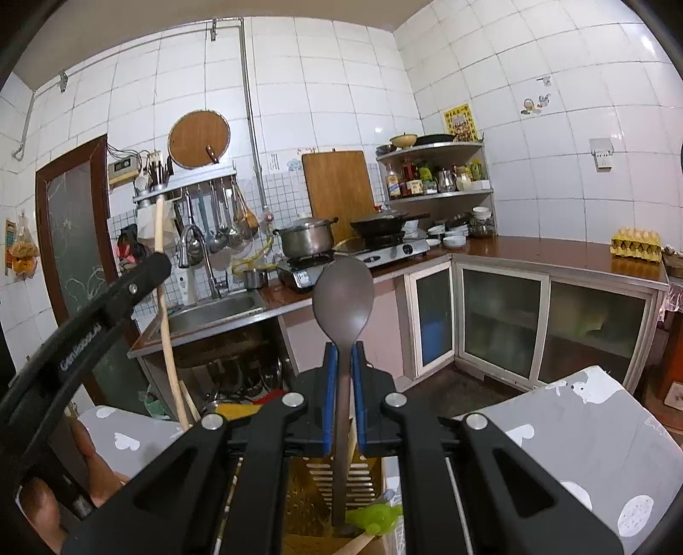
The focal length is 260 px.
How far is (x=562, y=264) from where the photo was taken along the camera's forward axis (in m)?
0.756

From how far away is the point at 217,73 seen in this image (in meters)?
1.119

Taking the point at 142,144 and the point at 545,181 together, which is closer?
the point at 142,144

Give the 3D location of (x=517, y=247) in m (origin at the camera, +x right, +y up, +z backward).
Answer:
(0.911, 0.172, -1.147)

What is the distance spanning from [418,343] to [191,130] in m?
1.705

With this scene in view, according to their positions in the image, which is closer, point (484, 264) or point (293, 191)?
point (484, 264)

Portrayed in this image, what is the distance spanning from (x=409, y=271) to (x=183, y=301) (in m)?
1.166

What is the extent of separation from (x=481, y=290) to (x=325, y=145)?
1.250m

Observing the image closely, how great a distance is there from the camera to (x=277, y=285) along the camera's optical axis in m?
1.288

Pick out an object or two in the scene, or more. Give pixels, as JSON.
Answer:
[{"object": "grey patterned cloth", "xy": [576, 431]}]

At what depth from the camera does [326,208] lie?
1.546m

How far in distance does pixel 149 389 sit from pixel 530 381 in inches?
76.90

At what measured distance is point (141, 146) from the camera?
101.6cm

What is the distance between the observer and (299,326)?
3.320ft

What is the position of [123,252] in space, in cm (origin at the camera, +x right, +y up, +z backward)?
(-117.1, 14.8, -103.6)

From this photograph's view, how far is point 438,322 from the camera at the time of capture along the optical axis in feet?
4.372

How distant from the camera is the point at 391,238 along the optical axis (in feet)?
4.338

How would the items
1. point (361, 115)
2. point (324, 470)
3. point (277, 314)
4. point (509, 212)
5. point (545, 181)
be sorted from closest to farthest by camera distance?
point (324, 470) → point (277, 314) → point (545, 181) → point (509, 212) → point (361, 115)
